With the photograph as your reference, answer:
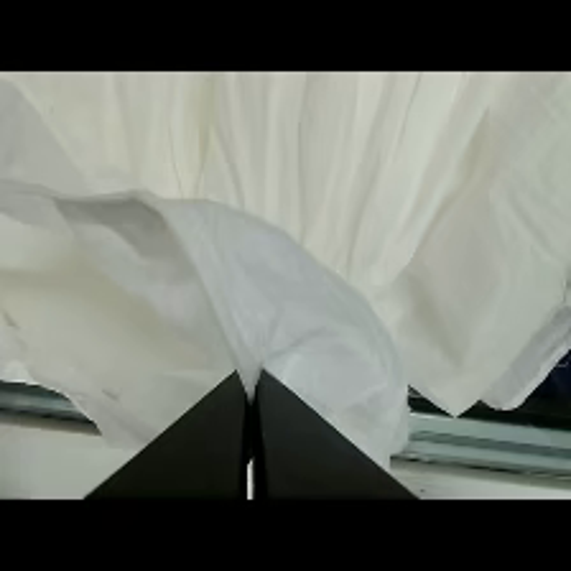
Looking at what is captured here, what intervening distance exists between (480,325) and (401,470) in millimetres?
177

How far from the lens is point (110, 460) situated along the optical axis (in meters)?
0.456

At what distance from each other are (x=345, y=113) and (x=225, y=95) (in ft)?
0.218

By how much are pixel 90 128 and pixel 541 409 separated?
383mm

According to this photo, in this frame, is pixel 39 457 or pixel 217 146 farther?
pixel 39 457

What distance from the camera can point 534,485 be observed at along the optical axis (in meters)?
0.465

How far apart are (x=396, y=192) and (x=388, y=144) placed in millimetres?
28

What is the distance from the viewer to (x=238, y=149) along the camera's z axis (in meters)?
0.328

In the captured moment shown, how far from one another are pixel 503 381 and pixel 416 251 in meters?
0.123

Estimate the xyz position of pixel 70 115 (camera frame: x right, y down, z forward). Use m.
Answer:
(-0.102, -0.115, 0.335)

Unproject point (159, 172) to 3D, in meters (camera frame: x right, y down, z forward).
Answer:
(-0.052, -0.085, 0.343)

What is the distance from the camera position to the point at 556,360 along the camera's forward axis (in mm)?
412

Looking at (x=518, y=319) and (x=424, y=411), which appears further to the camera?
(x=424, y=411)

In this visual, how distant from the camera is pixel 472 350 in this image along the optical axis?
1.096 ft

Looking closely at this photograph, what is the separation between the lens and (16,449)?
45.9cm

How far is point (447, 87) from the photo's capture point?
31.1cm

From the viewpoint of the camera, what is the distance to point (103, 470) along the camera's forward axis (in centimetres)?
45.9

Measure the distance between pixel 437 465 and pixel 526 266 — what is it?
0.676ft

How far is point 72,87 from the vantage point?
0.332 meters

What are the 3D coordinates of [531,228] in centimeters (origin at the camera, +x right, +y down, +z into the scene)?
(15.2, -4.8, 31.3)
